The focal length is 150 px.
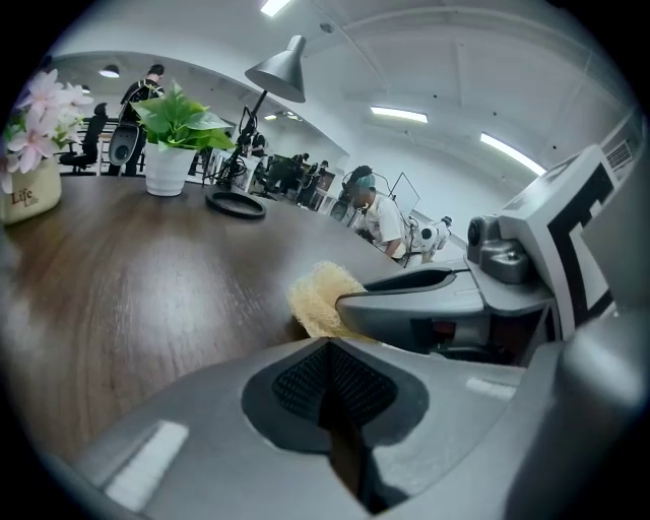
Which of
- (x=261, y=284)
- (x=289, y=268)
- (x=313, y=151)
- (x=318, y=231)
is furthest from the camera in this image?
(x=313, y=151)

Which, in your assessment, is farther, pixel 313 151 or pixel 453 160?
pixel 313 151

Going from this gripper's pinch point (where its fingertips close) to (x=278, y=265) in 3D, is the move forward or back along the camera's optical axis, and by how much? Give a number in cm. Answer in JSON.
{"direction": "forward", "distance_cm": 9.6}

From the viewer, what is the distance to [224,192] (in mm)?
318

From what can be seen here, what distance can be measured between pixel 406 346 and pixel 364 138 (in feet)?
16.694

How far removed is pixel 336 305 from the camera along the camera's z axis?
0.386 feet

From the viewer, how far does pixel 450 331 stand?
0.062m

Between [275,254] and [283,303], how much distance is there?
9.7cm

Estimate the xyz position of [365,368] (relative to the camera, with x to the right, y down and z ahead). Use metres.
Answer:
(0.019, 0.052, 0.067)

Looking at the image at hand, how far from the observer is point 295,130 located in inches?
137.11

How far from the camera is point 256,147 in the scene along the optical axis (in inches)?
113.75

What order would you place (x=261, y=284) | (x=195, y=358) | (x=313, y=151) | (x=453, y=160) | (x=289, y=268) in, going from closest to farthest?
(x=195, y=358), (x=261, y=284), (x=289, y=268), (x=453, y=160), (x=313, y=151)

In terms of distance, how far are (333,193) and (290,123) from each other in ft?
7.785

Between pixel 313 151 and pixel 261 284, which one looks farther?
pixel 313 151

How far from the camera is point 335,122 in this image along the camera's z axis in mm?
3032

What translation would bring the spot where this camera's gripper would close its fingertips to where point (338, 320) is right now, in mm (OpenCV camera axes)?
(1, -8, 6)

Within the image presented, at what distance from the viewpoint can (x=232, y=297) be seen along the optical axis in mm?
127

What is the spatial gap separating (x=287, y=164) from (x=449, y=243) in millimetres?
3826

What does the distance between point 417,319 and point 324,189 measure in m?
4.624

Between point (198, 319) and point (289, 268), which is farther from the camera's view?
point (289, 268)

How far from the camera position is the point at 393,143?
125.17 inches

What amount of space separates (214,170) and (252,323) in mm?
3705

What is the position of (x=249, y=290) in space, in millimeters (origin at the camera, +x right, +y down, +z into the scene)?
(-78, 28, 144)

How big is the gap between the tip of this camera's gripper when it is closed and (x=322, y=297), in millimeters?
31

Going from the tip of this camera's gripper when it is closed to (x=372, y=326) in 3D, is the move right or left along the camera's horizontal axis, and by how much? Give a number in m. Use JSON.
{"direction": "right", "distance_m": 0.020}

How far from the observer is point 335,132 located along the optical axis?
3220 millimetres

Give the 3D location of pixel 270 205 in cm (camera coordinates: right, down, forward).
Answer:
(-17.7, -18.0, 44.7)
